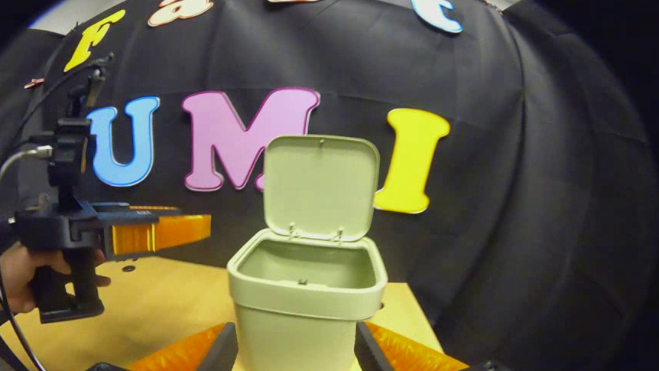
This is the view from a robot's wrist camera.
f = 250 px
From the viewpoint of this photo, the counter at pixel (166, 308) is 456 mm away.
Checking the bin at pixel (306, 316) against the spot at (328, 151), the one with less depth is the bin at pixel (306, 316).
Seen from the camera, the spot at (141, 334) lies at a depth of 329 mm.
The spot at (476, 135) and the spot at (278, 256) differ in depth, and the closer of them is the spot at (278, 256).
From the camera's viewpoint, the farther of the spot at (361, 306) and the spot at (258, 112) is the spot at (258, 112).
